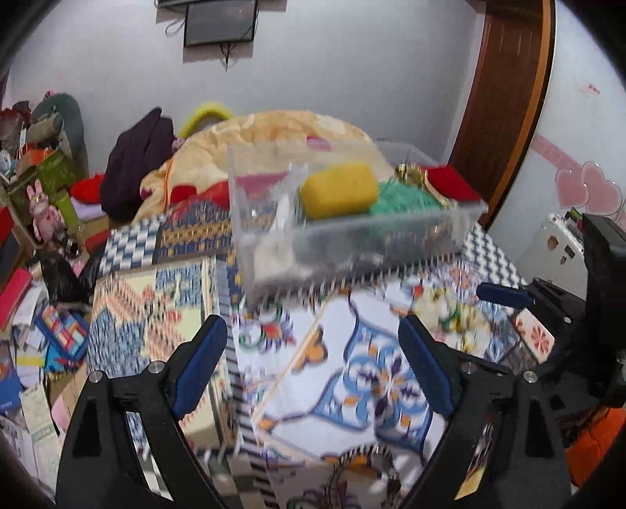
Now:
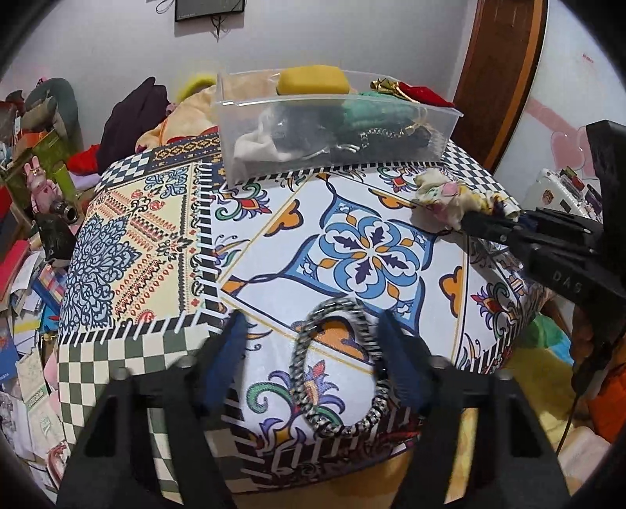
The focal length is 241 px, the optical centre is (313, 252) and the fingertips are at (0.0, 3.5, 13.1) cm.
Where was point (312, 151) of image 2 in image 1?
[335, 266]
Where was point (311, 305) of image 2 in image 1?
[337, 440]
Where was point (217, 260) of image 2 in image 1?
[248, 397]
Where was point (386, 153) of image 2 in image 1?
[408, 256]
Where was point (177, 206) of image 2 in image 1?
[195, 322]
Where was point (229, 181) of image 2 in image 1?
[249, 296]
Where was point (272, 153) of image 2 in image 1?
[294, 273]
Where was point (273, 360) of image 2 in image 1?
[307, 482]
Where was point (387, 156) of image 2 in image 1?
[408, 257]
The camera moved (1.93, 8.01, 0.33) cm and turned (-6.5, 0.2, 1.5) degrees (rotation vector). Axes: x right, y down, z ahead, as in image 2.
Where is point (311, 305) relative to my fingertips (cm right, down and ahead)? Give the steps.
Same point in image 1: (337, 440)
Lens distortion: too large to triangulate
Depth by eye ≈ 13.4 cm
Right of the camera = (x - centre x) · depth / focal length = (311 - 313) · 13.4 / 241 = -0.1 cm
Down from the camera = (y - centre y) · depth / focal length = (305 - 252) · 13.4 / 241 = 2.9 cm
Offset = (right, down, depth) - fingertips = (-0.1, 2.9, 13.4) - (0.0, 3.5, 13.1) = (-0.1, -0.6, 0.3) cm
Is that point where the fingertips would close? yes
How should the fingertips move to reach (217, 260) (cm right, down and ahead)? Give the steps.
Same point in image 1: (248, 397)
Lens distortion: too large to triangulate
Depth by eye ≈ 14.9 cm
Right of the camera ≈ -6.3 cm
Down from the camera ≈ 0.5 cm
Offset = (right, down, depth) - fingertips = (-6.3, 0.5, 14.9) - (0.0, 3.5, 13.1) = (-6.3, -3.0, 1.8) cm
Is that point where the fingertips would close? no
